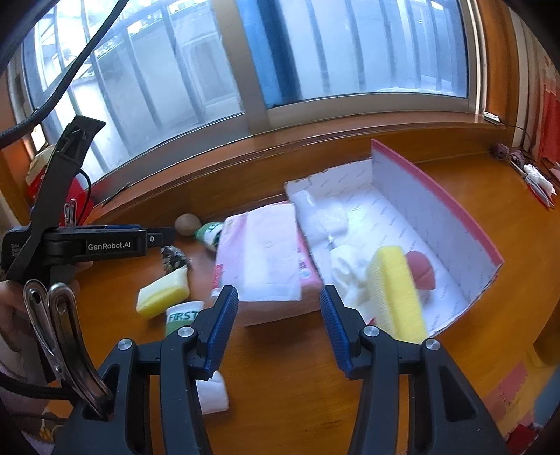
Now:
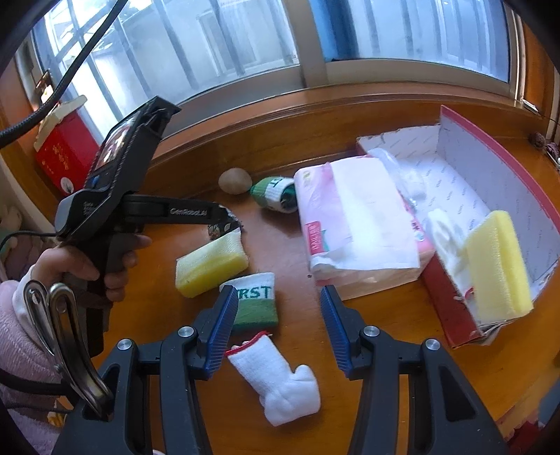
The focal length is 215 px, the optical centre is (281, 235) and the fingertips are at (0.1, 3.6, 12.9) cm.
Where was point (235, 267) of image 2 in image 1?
[178, 296]
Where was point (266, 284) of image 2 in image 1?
[196, 309]
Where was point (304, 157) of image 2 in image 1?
[245, 201]
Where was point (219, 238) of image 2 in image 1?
[171, 273]
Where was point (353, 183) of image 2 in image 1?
[260, 230]
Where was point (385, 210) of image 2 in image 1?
[279, 253]
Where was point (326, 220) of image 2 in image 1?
[226, 263]
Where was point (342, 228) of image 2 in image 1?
[234, 270]
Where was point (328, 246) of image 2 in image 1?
[222, 283]
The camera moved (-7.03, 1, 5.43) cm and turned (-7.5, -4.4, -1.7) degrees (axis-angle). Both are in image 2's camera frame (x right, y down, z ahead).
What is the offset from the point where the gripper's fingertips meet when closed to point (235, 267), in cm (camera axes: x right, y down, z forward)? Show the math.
In image 1: (178, 296)
Lens distortion: too large to triangulate
Estimated depth ≈ 21.6 cm
Right of the camera = (x - centre x) · depth / focal length = (235 - 281) · 21.6 / 215 = -4.6 cm
Down from the camera = (y - centre y) · depth / focal length = (267 - 235) · 21.6 / 215 = 3.2 cm
Offset = (right, down, depth) - fingertips = (-4.6, 3.2, 21.6) - (0.1, 3.6, 12.9) = (-4.7, -0.4, 8.7) cm
Would the fingertips close on that exact spot? no
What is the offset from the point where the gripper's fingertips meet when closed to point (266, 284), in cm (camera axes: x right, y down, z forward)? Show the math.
In image 1: (196, 309)
Lens distortion: too large to triangulate
Estimated depth ≈ 18.7 cm
Right of the camera = (x - centre x) · depth / focal length = (266 - 281) · 18.7 / 215 = -1.3 cm
Down from the camera = (y - centre y) · depth / focal length = (284 - 235) · 18.7 / 215 = 4.3 cm
Offset = (right, down, depth) - fingertips = (-1.3, 4.3, 18.7) - (0.1, 3.6, 12.9) = (-1.4, 0.7, 5.8) cm
Would the fingertips close on that exact spot? no
